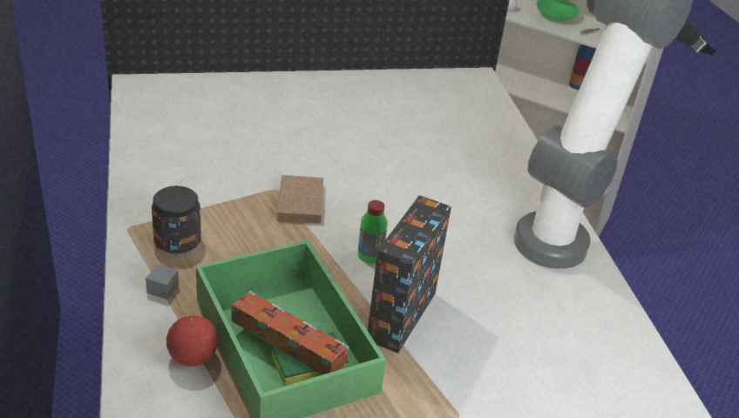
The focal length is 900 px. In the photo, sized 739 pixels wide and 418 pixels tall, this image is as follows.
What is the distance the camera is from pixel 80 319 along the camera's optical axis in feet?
8.166

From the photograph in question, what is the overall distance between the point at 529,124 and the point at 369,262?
1567 millimetres

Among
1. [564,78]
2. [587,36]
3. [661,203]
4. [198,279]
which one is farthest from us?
[661,203]

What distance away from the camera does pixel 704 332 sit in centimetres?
267.9

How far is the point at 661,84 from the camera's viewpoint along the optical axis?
391.2 centimetres

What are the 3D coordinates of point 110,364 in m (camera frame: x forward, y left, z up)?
(1.396, 0.402, -0.241)

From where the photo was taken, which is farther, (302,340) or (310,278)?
(310,278)

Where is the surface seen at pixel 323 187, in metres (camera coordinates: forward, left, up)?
(1.815, 0.092, 0.043)

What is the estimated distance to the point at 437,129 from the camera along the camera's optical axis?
203.1 centimetres

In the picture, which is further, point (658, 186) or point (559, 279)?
point (658, 186)

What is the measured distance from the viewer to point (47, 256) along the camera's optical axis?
2302 mm

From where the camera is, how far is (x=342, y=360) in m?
1.387

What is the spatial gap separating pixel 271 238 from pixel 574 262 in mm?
565

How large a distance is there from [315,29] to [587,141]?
0.821 m

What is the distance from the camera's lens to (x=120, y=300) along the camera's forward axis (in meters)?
1.509

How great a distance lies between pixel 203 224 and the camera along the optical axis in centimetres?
168.7

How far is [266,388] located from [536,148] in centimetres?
63.6
